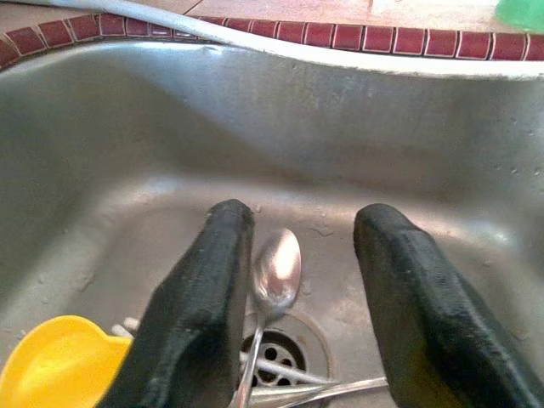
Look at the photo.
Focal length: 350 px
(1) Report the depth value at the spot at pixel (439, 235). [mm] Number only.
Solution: 289
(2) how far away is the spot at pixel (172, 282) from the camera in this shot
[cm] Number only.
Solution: 6.4
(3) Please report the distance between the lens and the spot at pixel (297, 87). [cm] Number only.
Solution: 23.9
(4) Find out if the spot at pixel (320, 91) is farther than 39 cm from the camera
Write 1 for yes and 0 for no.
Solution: 0
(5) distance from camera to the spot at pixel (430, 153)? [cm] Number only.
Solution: 25.0
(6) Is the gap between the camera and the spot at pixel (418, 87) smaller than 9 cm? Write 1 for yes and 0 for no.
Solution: 0
